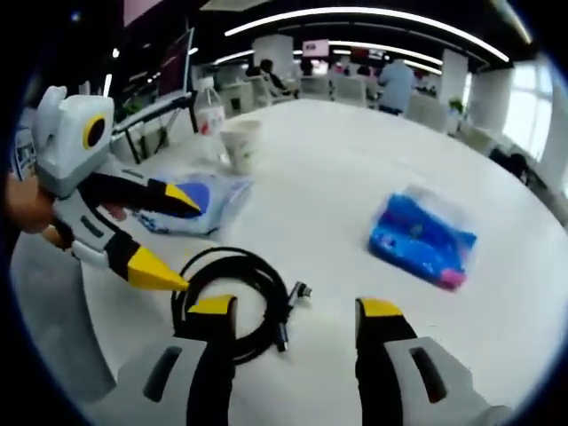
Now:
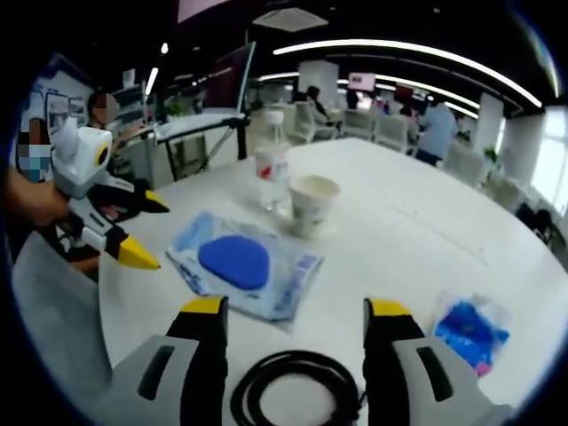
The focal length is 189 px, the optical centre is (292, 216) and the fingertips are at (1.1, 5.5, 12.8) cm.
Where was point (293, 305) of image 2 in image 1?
[222, 217]
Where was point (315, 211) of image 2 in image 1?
[242, 145]
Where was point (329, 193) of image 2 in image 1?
[253, 128]
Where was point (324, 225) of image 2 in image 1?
[256, 158]
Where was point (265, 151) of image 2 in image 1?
[202, 112]
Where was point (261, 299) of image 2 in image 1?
[199, 221]
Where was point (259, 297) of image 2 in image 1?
[198, 220]
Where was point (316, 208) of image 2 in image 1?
[242, 142]
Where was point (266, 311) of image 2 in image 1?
[203, 228]
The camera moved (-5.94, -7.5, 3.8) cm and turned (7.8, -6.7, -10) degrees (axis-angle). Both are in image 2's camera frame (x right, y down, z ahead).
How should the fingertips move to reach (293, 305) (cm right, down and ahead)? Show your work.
In image 1: (222, 217)
Lens distortion: too large to triangulate
Depth ~ 17.8 cm
Right of the camera ~ 0.2 cm
Down from the camera ~ 9.2 cm
Offset = (right, down, depth) - fingertips = (0.2, 9.2, 17.8) - (1.1, 5.5, 12.8) = (-0.9, 3.7, 5.0) cm
Would closing now pinch that exact spot? no
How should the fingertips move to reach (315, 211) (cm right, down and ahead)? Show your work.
In image 1: (242, 145)
Lens distortion: too large to triangulate
Depth ~ 25.6 cm
Right of the camera = (x - centre x) * depth / focal length = (315 - 292) * 25.6 / 189 = 3.1 cm
Down from the camera = (y - centre y) * depth / focal length = (211 - 216) * 25.6 / 189 = -0.7 cm
Offset = (right, down, depth) - fingertips = (3.1, -0.7, 25.6) - (1.1, 5.5, 12.8) = (2.0, -6.2, 12.8) cm
Would closing now pinch that exact spot? no
